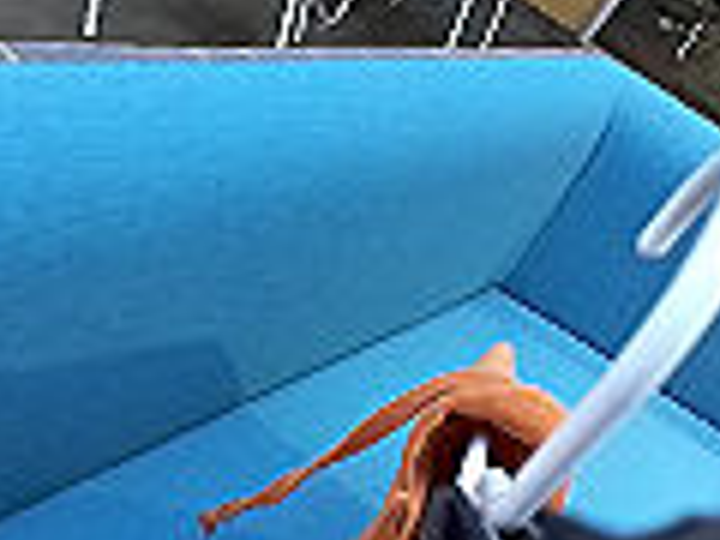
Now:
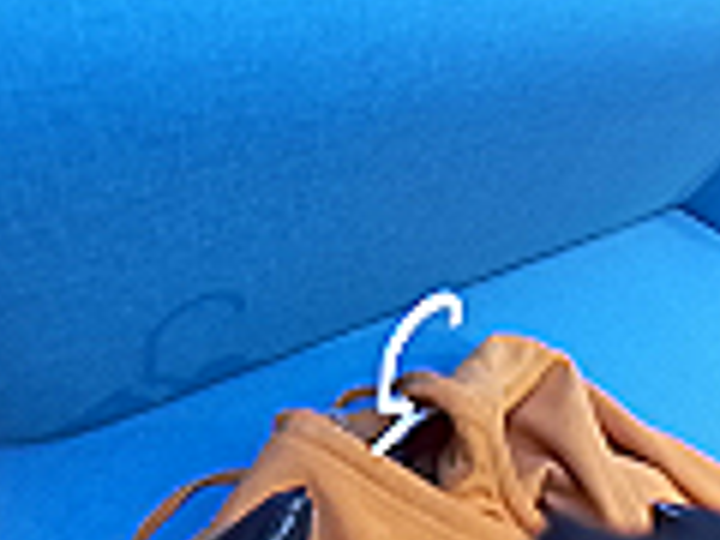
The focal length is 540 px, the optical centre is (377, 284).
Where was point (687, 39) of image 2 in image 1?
[430, 149]
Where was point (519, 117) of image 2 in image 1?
[218, 246]
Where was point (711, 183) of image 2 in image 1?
[520, 264]
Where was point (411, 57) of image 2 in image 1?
[9, 209]
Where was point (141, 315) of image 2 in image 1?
out of view
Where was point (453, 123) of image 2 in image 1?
[113, 266]
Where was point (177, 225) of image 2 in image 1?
out of view
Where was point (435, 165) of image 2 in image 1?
[108, 308]
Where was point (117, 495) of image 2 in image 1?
out of view
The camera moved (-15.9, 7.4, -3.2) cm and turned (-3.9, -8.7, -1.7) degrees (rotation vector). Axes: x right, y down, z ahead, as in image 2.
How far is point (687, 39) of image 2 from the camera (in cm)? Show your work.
Same point in image 1: (430, 149)
Lens distortion: small
Without the rotation = (430, 149) rotated by (3.9, 8.7, 1.7) degrees = (521, 108)
Shift in x = 521 - 687 = -166 px
Pixels from centre = 521 - 377 = 144 px
Depth = (focal length * move right - pixels from centre * move ahead) / shift = (540 * (-15.9) - 144 * (-3.2)) / (-166) = (-8586 - (-460.8)) / (-166) = -8125.2 / (-166) = 48.9 cm
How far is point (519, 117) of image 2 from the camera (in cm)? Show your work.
Same point in image 1: (218, 246)
Lens distortion: small
Without the rotation = (218, 246) rotated by (3.9, 8.7, 1.7) degrees = (305, 207)
Shift in x = 305 - 519 = -214 px
Pixels from centre = 305 - 377 = -72 px
Depth = (focal length * move right - pixels from centre * move ahead) / shift = (540 * (-15.9) - (-72) * (-3.2)) / (-214) = (-8586 - 230.4) / (-214) = -8816.4 / (-214) = 41.2 cm
